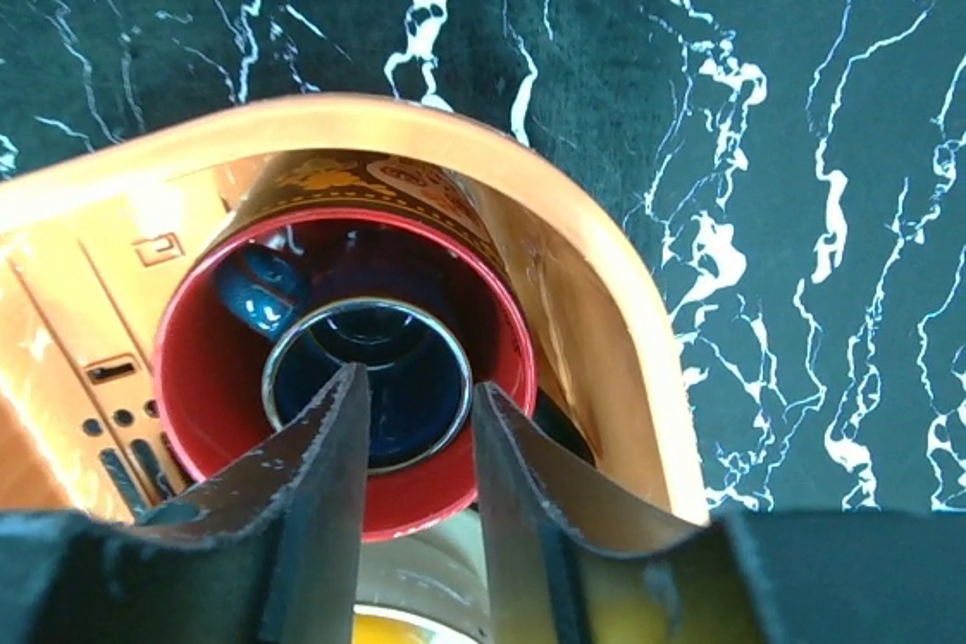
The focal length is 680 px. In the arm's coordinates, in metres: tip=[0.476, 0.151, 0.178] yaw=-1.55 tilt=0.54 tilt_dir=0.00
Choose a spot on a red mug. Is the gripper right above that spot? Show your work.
Red mug: pixel (309, 198)
Going straight down, the gripper lands at: (414, 322)
Gap right in the picture ≈ -0.024 m
Gap up in the picture ≈ 0.040 m
Picture right, in the arm's axes = (cos(yaw), sin(yaw)) = (cos(-1.55), sin(-1.55)) = (0.021, -1.000)
Picture up, in the arm's axes = (-sin(yaw), cos(yaw)) = (1.000, 0.021)
Move = gap right × picture right + gap up × picture up = -0.024 × (0.021, -1.000) + 0.040 × (1.000, 0.021) = (0.039, 0.025) m
Target = tip + move = (0.476, 0.151) + (0.039, 0.025) = (0.515, 0.176) m
Distance to move = √(0.039² + 0.025²) = 0.046 m
Lined up (within 0.02 m)? 0.046 ≥ 0.02, so no
